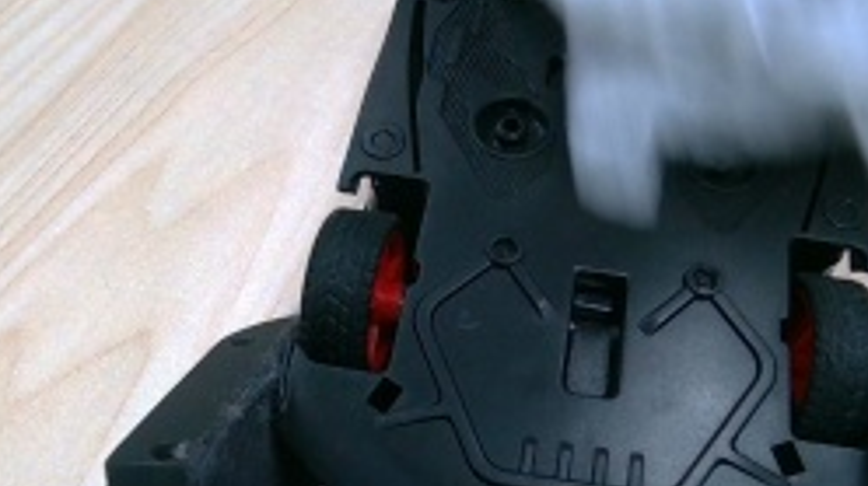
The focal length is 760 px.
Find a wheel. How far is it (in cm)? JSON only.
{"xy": [355, 291], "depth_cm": 7.8}
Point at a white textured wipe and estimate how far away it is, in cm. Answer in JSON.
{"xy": [743, 43], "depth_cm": 7.1}
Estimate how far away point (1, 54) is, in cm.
16.2
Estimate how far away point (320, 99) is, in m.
0.149
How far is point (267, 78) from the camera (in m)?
0.153
